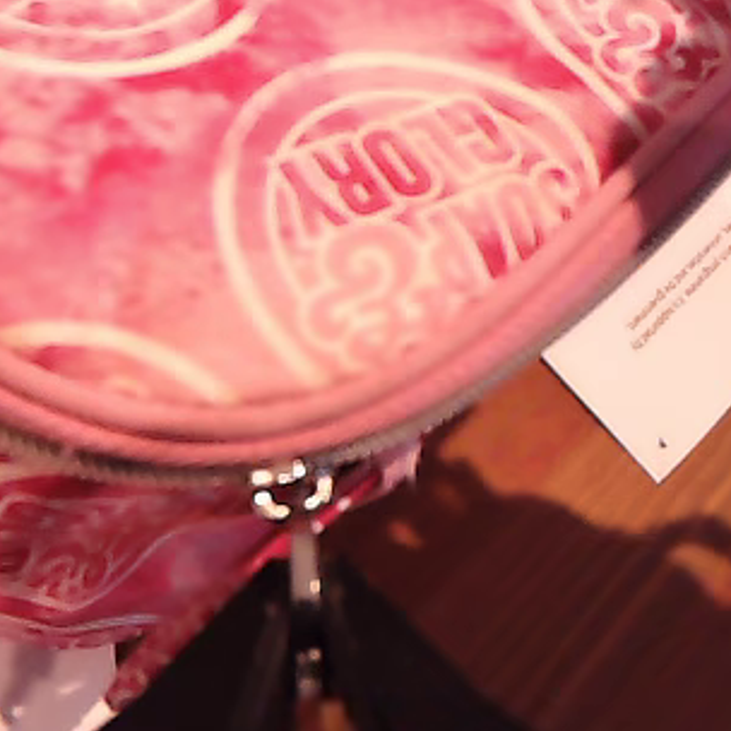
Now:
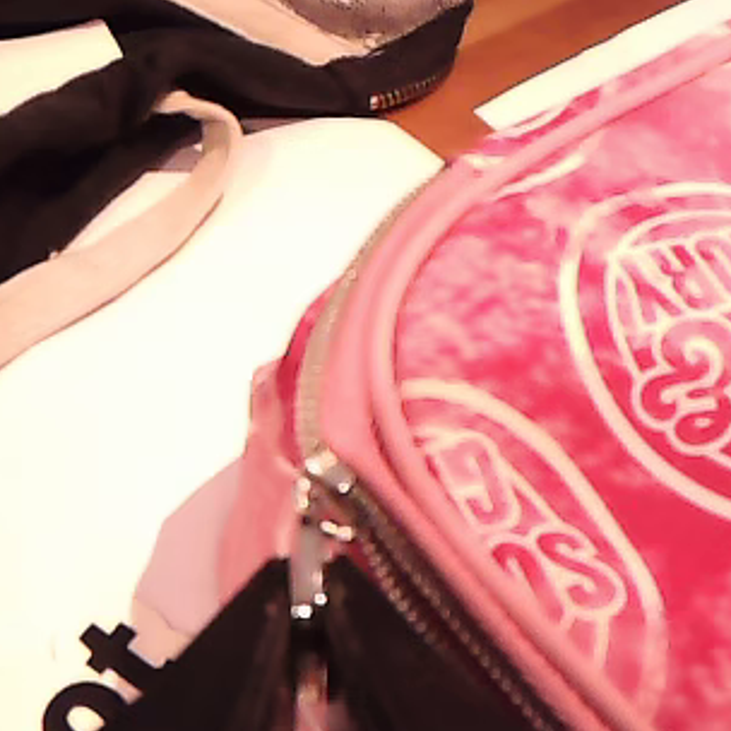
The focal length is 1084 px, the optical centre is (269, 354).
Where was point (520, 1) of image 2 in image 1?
out of view
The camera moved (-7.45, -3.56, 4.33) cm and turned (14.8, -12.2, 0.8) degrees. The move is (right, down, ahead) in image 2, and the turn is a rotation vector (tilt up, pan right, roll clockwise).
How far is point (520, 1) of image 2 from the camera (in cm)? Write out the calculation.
In image 1: out of view, so can't triangulate
Depth by eye ≈ 35.7 cm
